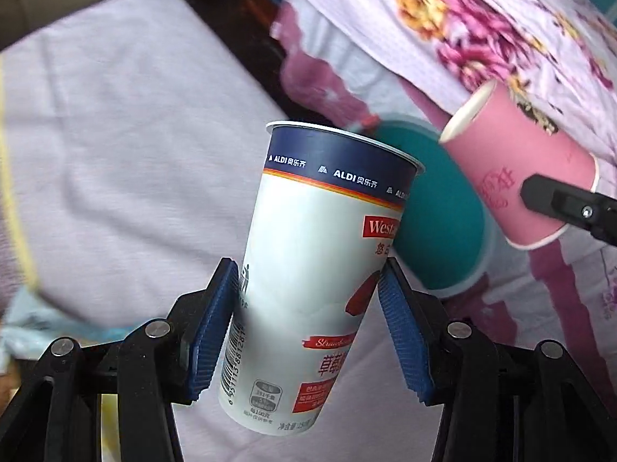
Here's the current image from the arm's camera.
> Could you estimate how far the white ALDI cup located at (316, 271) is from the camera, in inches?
3.7 in
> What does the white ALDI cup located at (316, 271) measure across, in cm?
4.3 cm
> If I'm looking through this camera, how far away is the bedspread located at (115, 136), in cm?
25.1 cm
